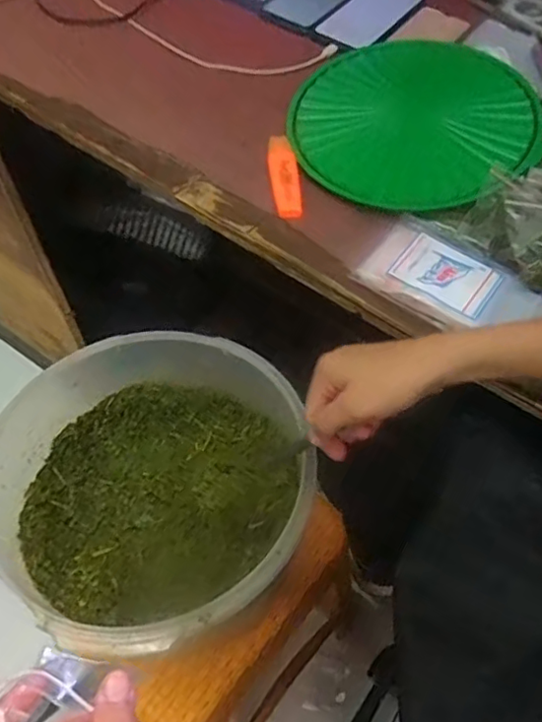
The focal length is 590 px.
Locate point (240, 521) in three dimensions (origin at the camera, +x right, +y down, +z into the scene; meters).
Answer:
(-0.024, 0.133, 0.496)

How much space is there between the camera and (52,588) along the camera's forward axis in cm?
46.0

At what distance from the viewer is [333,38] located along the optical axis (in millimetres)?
716

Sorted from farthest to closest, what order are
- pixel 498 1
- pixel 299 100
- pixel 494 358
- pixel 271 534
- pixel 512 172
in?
pixel 498 1 → pixel 299 100 → pixel 512 172 → pixel 271 534 → pixel 494 358

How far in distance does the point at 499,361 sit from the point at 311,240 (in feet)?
0.713

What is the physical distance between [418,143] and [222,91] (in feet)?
0.816

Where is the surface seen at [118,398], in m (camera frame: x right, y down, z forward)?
(-0.143, 0.036, 0.580)

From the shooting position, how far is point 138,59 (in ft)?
2.357

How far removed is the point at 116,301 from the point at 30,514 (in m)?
0.820

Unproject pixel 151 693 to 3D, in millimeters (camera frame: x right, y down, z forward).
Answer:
(-112, 316, 576)

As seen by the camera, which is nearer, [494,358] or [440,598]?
[494,358]

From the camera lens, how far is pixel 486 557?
49.8 cm

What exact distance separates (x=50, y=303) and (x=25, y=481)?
1.758 feet

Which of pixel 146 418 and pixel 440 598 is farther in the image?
pixel 146 418

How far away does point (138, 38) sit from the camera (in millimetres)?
711

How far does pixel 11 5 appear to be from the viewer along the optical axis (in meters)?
0.753

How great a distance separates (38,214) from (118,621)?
0.968 metres

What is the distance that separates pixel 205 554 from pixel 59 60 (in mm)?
654

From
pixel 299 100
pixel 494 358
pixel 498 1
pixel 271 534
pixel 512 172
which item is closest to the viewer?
pixel 494 358

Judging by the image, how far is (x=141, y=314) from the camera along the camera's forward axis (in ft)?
4.244

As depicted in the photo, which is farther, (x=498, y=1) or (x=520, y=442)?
(x=498, y=1)

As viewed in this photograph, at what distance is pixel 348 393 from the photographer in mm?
403

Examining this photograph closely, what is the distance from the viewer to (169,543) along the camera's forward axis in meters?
0.503
